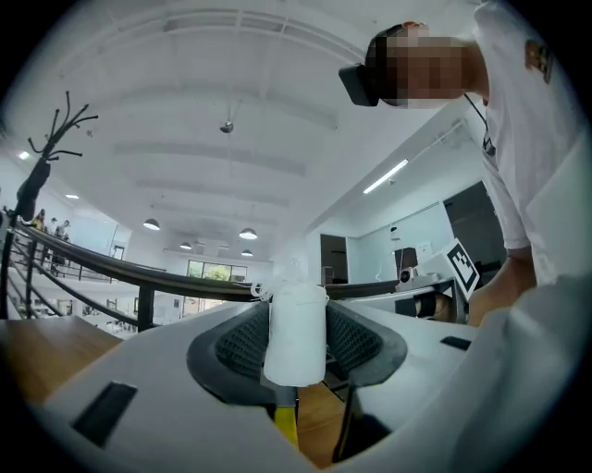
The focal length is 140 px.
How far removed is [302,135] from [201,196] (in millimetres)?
4066

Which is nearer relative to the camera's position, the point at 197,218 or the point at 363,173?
the point at 363,173

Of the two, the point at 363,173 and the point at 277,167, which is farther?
the point at 277,167

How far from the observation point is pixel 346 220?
4869mm

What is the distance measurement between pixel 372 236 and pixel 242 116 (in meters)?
4.804

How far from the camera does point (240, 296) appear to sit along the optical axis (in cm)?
48.9

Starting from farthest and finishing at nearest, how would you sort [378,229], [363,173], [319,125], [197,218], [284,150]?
[197,218] → [378,229] → [284,150] → [319,125] → [363,173]

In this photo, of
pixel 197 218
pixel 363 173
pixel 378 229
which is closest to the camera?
pixel 363 173

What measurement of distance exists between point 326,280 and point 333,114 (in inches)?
127.24

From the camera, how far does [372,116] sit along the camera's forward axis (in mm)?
1527

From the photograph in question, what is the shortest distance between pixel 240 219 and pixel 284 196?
2452 millimetres

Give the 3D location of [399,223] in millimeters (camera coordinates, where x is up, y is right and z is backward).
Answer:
(346, 2839, -3345)

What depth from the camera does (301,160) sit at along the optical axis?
340.0 centimetres

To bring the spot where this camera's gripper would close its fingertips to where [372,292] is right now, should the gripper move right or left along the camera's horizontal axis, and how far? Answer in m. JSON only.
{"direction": "right", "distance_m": 0.433}

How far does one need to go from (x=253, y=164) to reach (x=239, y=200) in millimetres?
1782

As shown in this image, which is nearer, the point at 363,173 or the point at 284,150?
the point at 363,173

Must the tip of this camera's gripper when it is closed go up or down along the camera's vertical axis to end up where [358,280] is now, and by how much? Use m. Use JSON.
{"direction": "down", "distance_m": 1.470}

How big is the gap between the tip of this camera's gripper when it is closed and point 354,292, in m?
0.692

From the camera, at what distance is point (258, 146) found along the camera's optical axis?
9.686ft

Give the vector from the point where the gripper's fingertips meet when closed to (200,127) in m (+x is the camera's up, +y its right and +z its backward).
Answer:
(2.449, -2.119, -2.125)

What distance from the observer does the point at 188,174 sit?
11.523 ft

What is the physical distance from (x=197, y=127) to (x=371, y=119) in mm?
3427

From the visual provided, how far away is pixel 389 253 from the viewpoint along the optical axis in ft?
11.841

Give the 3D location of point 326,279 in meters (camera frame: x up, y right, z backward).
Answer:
(-0.815, 0.566, -2.485)

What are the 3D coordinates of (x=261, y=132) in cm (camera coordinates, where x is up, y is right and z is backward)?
(225.4, -76.4, -259.1)

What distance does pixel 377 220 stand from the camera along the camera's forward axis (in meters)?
4.020

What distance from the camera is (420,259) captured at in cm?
260.2
